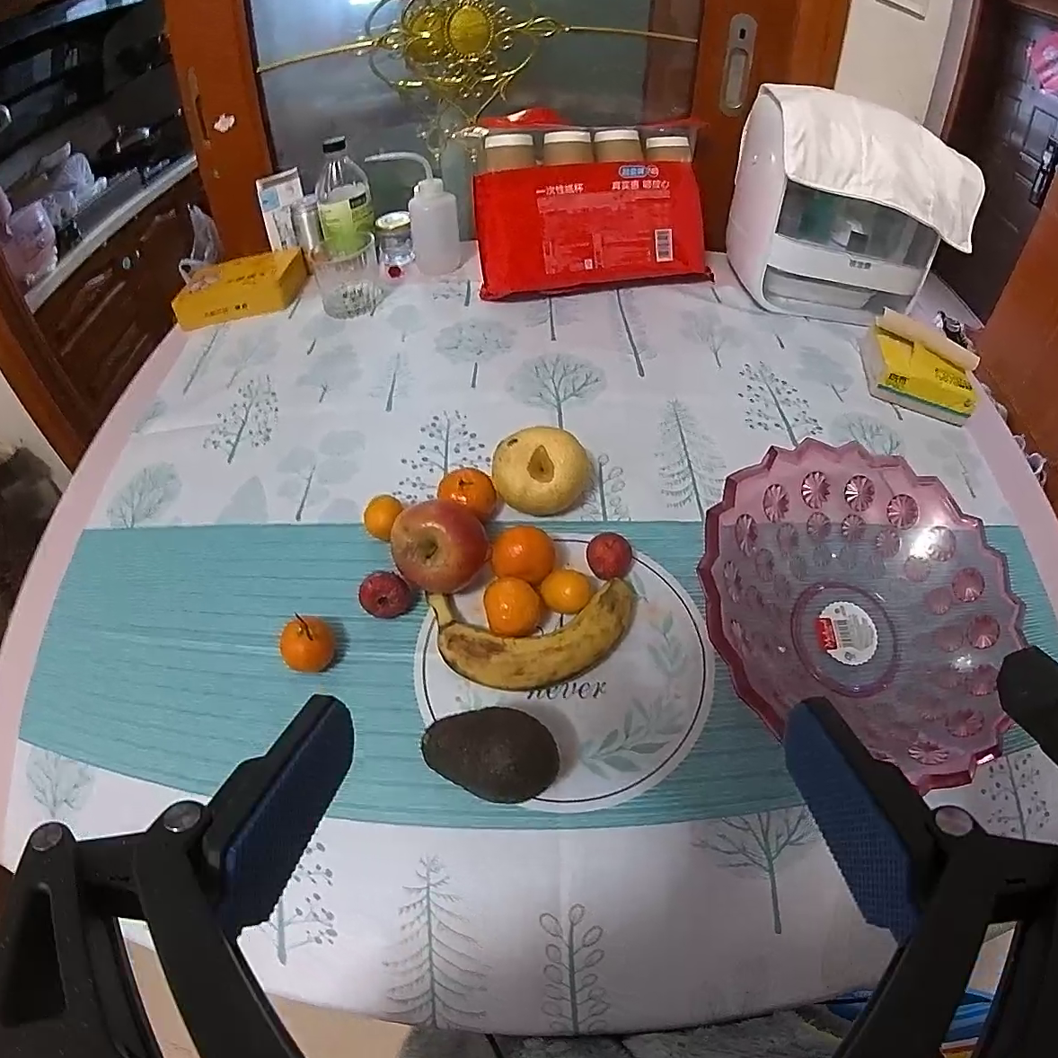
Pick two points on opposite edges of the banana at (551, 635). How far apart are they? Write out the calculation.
True span ≈ 12.3 cm
Endpoints: (438, 645), (625, 630)
Span in the image = sqrt((625 - 438)^2 + (645 - 630)^2) = 188 px
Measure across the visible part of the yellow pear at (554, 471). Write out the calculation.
True span ≈ 7.4 cm
Endpoints: (491, 471), (590, 471)
Span in the image = 590 - 491 = 99 px
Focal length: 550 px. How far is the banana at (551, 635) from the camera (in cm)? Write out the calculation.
Distance = focal length * true span / span in the image = 550 * 12.3 / 188 = 36.0 cm
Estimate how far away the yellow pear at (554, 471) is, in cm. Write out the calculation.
Distance = focal length * true span / span in the image = 550 * 7.4 / 99 = 41.1 cm
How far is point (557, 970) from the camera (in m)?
0.259
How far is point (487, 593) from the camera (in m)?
0.363
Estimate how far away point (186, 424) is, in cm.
49.7
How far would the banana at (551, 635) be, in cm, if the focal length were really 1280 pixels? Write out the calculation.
Distance = focal length * true span / span in the image = 1280 * 12.3 / 188 = 83.7 cm
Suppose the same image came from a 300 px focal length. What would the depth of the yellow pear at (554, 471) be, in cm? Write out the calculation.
Distance = focal length * true span / span in the image = 300 * 7.4 / 99 = 22.4 cm
